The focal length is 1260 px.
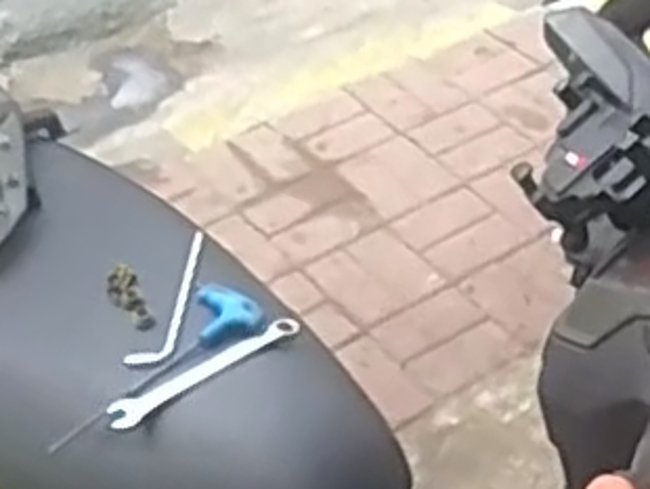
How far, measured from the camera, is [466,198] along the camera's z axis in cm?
246.7

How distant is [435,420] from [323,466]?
3.494 ft

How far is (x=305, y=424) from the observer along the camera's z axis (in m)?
1.043

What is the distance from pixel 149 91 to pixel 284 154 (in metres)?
0.414

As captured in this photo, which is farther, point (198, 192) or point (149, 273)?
point (198, 192)

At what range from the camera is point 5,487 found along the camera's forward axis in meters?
1.094

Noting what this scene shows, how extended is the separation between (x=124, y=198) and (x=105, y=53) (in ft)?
5.722

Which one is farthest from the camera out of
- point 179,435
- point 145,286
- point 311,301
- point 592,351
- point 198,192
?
point 198,192

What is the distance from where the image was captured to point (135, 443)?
40.21 inches

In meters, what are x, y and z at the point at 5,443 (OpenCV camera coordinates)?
(-0.270, 0.168, 1.085)

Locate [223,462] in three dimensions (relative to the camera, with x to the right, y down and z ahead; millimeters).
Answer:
(-81, 175, 1025)

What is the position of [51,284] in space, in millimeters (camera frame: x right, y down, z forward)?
(-244, 35, 1142)

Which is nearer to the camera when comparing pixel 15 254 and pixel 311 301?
pixel 15 254

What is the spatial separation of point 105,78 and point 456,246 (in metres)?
0.956

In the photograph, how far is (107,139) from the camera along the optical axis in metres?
2.653

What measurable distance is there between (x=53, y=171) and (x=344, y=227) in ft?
4.060

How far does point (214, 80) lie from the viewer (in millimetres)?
2847

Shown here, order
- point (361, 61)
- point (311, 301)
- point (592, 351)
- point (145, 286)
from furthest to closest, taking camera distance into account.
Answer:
point (361, 61) > point (311, 301) > point (145, 286) > point (592, 351)

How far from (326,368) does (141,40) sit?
196.8cm

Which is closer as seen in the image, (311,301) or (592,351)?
(592,351)

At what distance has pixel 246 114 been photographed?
2725 mm

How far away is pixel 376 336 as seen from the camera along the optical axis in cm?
219.8

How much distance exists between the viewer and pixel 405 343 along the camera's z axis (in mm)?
2195
